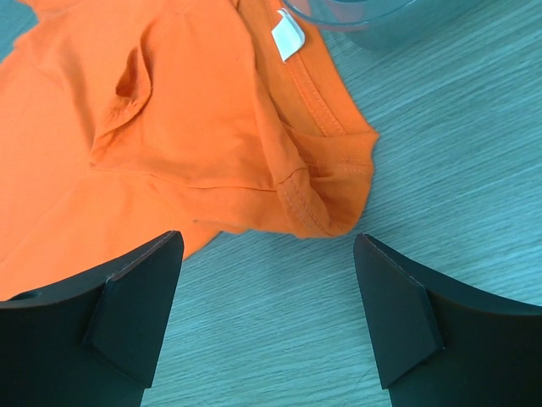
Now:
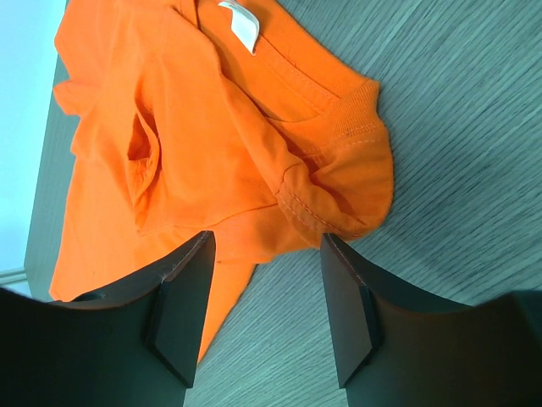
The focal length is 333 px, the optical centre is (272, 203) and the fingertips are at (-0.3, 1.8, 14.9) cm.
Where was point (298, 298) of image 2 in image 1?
[250, 269]
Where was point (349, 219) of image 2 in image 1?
[332, 222]
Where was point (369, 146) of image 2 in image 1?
[359, 175]
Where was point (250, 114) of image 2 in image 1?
[271, 112]
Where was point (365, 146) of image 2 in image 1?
[357, 174]
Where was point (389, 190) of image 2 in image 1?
[360, 211]
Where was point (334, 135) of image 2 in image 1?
[335, 157]
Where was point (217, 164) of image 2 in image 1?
[217, 136]
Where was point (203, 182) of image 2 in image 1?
[195, 147]
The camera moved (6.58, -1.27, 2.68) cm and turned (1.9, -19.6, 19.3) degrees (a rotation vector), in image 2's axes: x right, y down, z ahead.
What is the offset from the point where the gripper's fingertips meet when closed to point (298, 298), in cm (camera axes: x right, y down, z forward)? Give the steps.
Same point in image 1: (250, 269)
Lens distortion: small
Without the rotation = (250, 269) rotated by (-1.9, 19.6, -19.3) degrees = (391, 268)
Parallax in x = 391 − 298 = 93 px
Pixels from centre = 391 − 272 = 119 px
Depth = (focal length × move right − pixels from centre × move ahead) / parallax = (333 × 6.58 − 119 × 2.68) / 93 = (2191.14 − 318.92) / 93 = 1872.22 / 93 = 20.1 cm
Right of the camera = (x − centre x) × depth / focal length = (298 − 272) × 20.1 / 333 = 1.6 cm
Down from the camera = (y − centre y) × depth / focal length = (298 − 203) × 20.1 / 333 = 5.7 cm
Offset = (right, down, depth) − fingertips = (1.6, 5.7, 20.1) − (-0.3, 1.8, 14.9) = (1.9, 3.9, 5.2) cm
If I closed now, would that point be between the fingertips? no
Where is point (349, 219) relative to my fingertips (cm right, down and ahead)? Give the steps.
Same point in image 1: (332, 222)
Lens distortion: small
Without the rotation = (332, 222) rotated by (-1.9, 19.6, -19.3) degrees = (466, 192)
Parallax in x = 466 − 349 = 117 px
Pixels from centre = 466 − 272 = 194 px
Depth = (focal length × move right − pixels from centre × move ahead) / parallax = (333 × 6.58 − 194 × 2.68) / 117 = (2191.14 − 519.92) / 117 = 1671.22 / 117 = 14.3 cm
Right of the camera = (x − centre x) × depth / focal length = (349 − 272) × 14.3 / 333 = 3.3 cm
Down from the camera = (y − centre y) × depth / focal length = (219 − 203) × 14.3 / 333 = 0.7 cm
Offset = (right, down, depth) − fingertips = (3.3, 0.7, 14.3) − (-0.3, 1.8, 14.9) = (3.6, -1.1, -0.6) cm
If I closed now, would that point be between the fingertips? maybe
